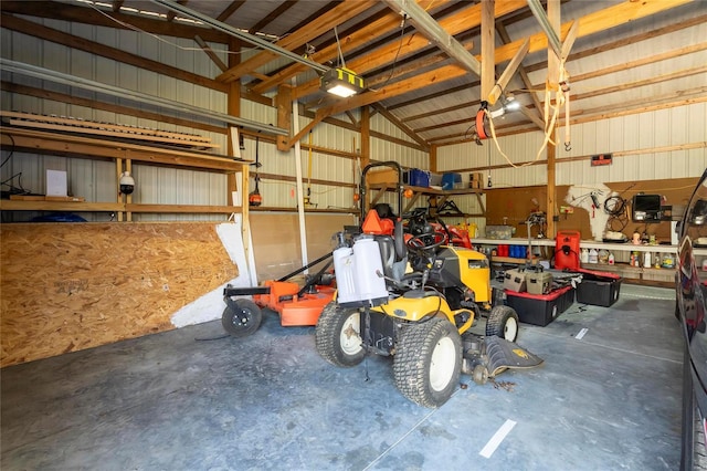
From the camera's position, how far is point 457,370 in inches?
99.5

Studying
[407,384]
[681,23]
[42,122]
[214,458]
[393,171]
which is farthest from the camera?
[393,171]

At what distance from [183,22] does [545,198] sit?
8571 millimetres

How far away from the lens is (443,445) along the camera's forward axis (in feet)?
6.49

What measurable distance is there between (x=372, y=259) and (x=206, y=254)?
3096mm

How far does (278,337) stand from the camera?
3.86 m

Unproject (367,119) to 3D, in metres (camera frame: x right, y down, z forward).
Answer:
(0.35, -2.92, 8.37)

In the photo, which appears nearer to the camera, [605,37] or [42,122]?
[42,122]

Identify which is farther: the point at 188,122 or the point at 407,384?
the point at 188,122

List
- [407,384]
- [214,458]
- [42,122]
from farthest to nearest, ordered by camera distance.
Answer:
[42,122]
[407,384]
[214,458]

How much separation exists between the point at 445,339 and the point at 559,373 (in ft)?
4.11

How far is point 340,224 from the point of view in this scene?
7.48 metres

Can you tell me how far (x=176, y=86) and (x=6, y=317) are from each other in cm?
371

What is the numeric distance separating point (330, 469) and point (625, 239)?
315 inches

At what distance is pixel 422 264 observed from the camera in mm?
3014

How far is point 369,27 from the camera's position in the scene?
165 inches

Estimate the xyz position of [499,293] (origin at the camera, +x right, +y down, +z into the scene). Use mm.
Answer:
(1637, 649, 3695)

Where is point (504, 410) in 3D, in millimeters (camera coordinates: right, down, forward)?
(1061, 1232, 2324)

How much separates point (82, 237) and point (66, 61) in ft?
7.66

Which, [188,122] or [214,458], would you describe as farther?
[188,122]

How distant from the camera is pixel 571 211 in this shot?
810cm

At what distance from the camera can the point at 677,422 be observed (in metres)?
2.16

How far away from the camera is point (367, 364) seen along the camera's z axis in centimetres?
307
